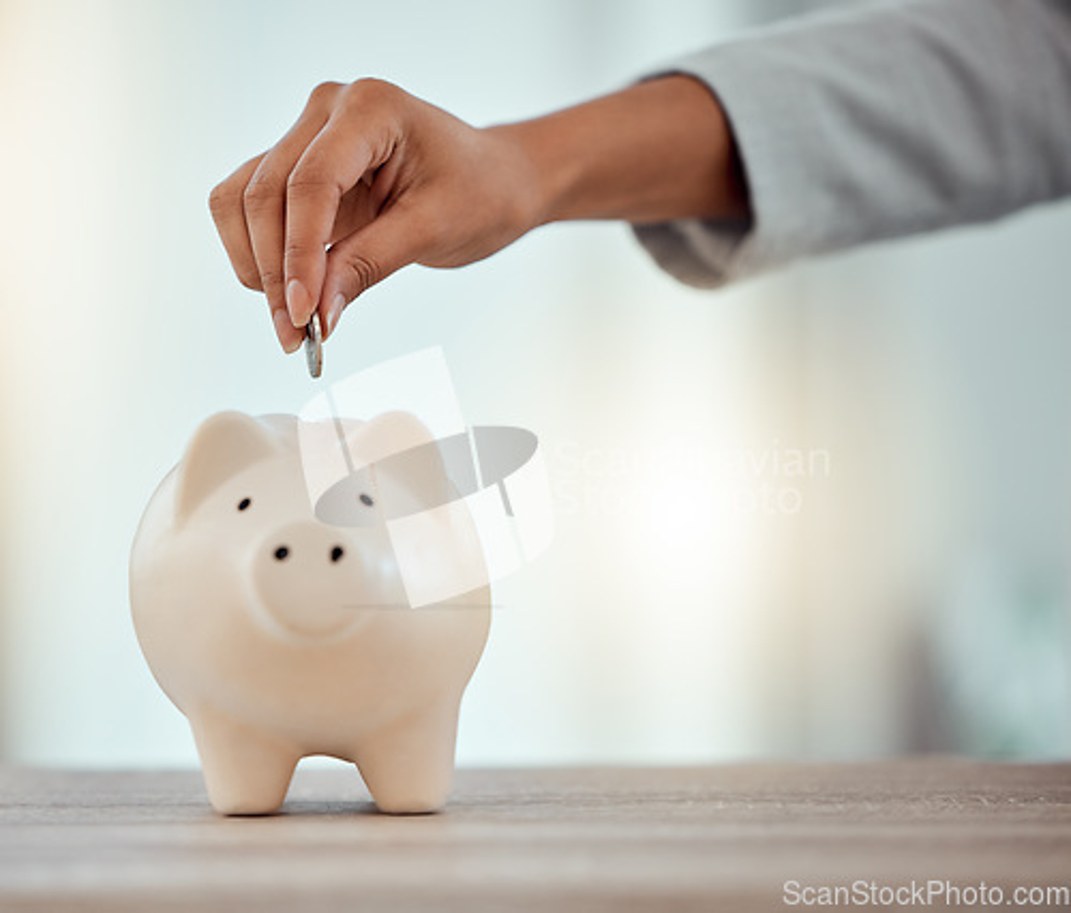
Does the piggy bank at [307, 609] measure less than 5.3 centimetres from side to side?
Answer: No
